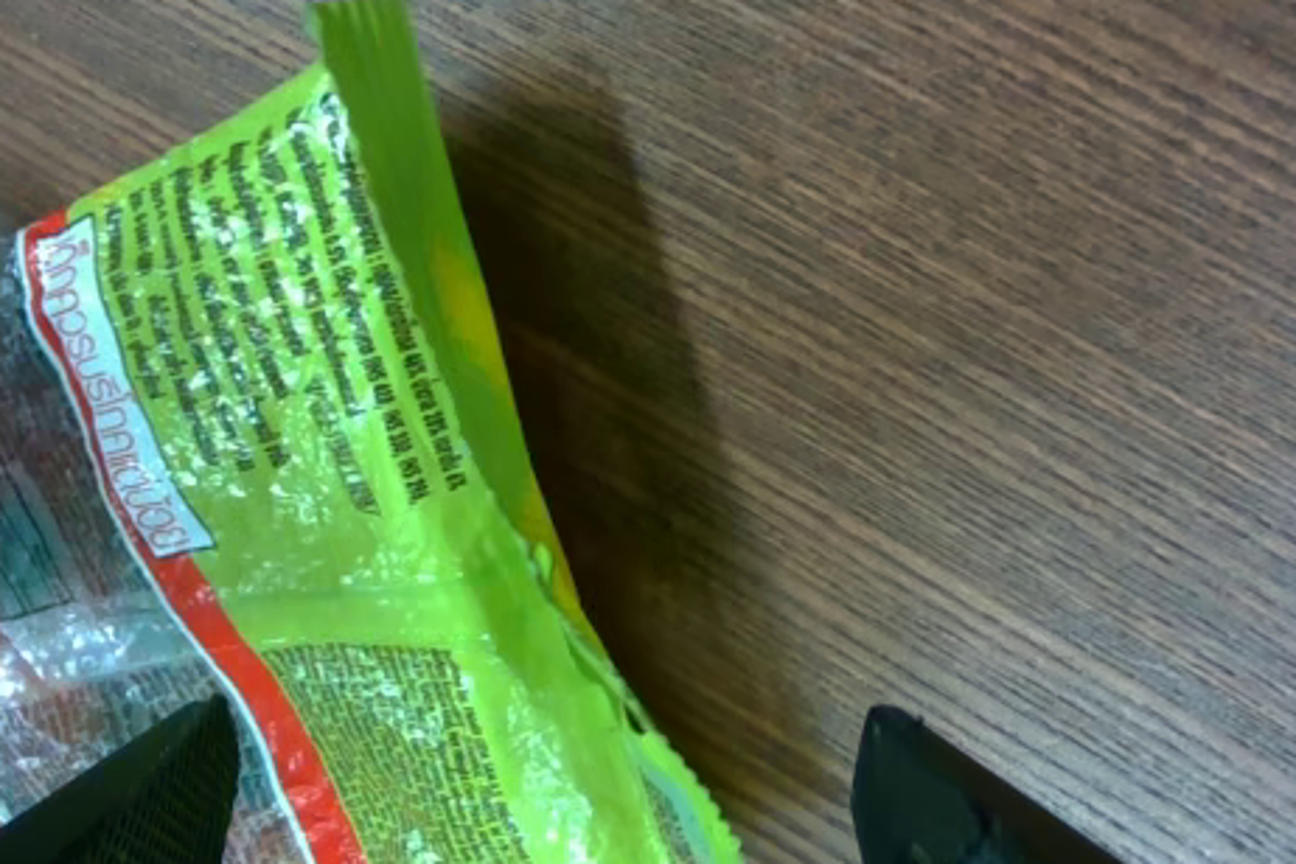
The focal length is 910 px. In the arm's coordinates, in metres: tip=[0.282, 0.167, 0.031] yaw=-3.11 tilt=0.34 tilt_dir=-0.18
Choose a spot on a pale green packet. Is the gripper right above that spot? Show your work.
Pale green packet: at (175, 455)
Where the gripper would land: (644, 552)
Offset right in the picture ~ -0.062 m
Offset up in the picture ~ 0.016 m
Picture right, in the arm's axes = (cos(yaw), sin(yaw)) = (cos(-3.11), sin(-3.11)) = (-1.000, -0.032)
Picture up, in the arm's axes = (-sin(yaw), cos(yaw)) = (0.032, -1.000)
Move = offset right * picture right + offset up * picture up = -0.062 * (-1.000, -0.032) + 0.016 * (0.032, -1.000) = (0.063, -0.014) m
New position = tip + move = (0.282, 0.167) + (0.063, -0.014) = (0.345, 0.153) m
Distance to move = sqrt(0.063**2 + (-0.014)**2) = 0.065 m
Lined up (within 0.02 m)? 0.065 >= 0.02, so no
